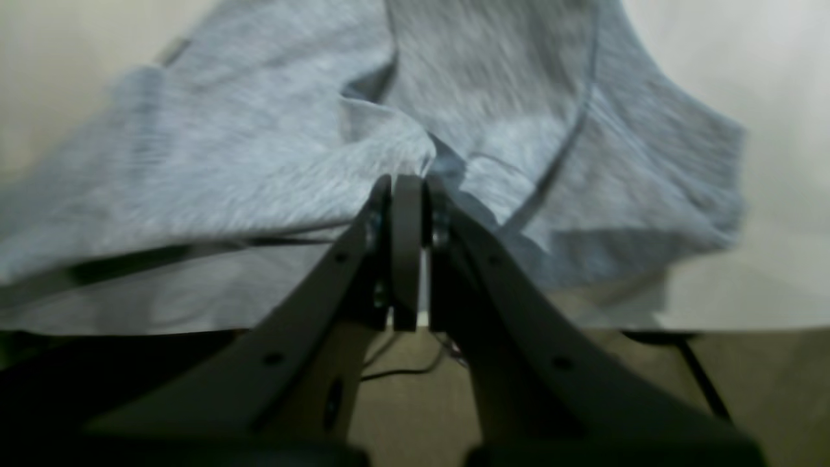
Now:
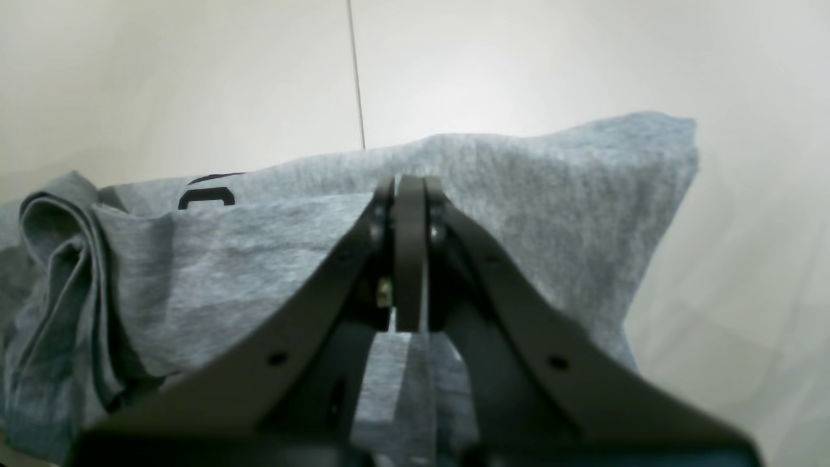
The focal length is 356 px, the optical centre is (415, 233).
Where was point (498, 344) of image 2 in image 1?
on the gripper
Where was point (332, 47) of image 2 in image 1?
out of view
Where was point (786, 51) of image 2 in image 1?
out of view
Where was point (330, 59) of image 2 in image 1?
out of view
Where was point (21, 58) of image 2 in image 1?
out of view
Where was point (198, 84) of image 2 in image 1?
out of view
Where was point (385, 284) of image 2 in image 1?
on the gripper
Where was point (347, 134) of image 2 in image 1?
out of view
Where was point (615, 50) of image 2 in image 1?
out of view
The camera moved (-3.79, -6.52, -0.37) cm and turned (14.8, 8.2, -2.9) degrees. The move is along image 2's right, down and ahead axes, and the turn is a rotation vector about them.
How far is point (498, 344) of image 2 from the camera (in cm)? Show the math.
Same point in image 1: it moves with the camera, so can't triangulate
Estimated depth ≈ 6.6 cm
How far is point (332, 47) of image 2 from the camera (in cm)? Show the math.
Same point in image 1: out of view, so can't triangulate
Estimated depth ≈ 18.4 cm
